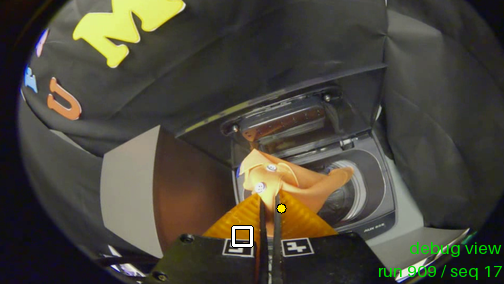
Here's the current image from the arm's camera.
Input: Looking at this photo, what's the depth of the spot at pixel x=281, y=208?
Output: 0.117m
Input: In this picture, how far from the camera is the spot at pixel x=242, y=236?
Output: 0.085m
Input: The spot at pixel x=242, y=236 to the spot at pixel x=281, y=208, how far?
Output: 0.042m
